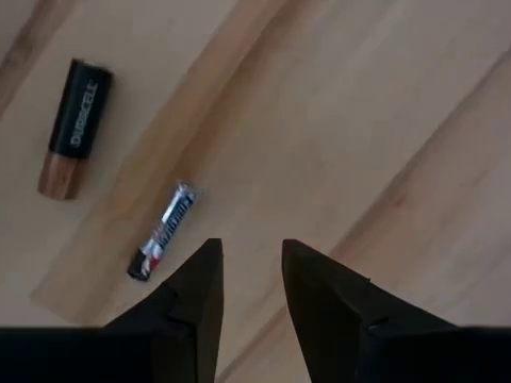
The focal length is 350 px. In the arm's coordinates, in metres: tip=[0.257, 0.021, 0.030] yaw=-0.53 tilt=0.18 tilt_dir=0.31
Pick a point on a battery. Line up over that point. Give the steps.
Battery: at (88, 78)
Where the gripper would land: (235, 222)
Offset right in the image: about -0.051 m
Offset up in the image: about 0.056 m
Image right, in the arm's axes = (cos(yaw), sin(yaw)) = (cos(-0.53), sin(-0.53)) = (0.863, -0.506)
Image up, in the arm's axes = (-sin(yaw), cos(yaw)) = (0.506, 0.863)
Move = offset right * image right + offset up * image up = -0.051 * (0.863, -0.506) + 0.056 * (0.506, 0.863) = (-0.016, 0.074) m
Goal = tip + move = (0.257, 0.021) + (-0.016, 0.074) = (0.241, 0.095) m
Distance to move = sqrt((-0.016)^2 + 0.074^2) = 0.076 m
Already lined up (within 0.02 m)? 0.076 >= 0.02, so no
